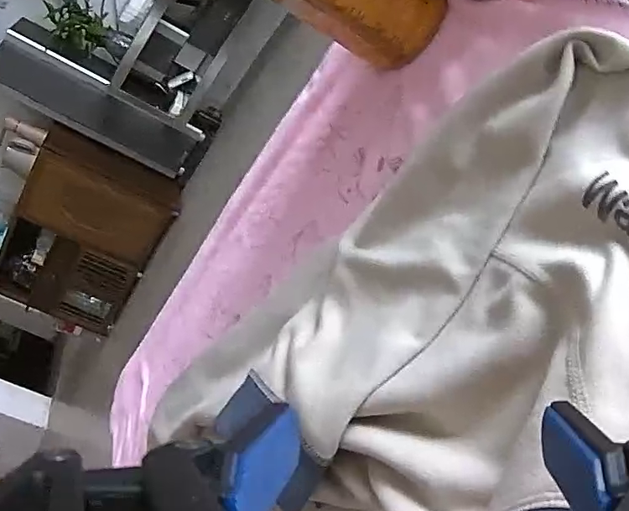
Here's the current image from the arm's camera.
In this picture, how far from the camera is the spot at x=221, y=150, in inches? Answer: 93.6in
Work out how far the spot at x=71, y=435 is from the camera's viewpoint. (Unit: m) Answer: 2.888m
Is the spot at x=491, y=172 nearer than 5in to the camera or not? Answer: No
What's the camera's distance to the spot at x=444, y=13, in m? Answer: 0.458m
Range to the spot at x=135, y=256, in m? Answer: 2.563m
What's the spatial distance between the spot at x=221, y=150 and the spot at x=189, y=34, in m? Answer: 0.491m
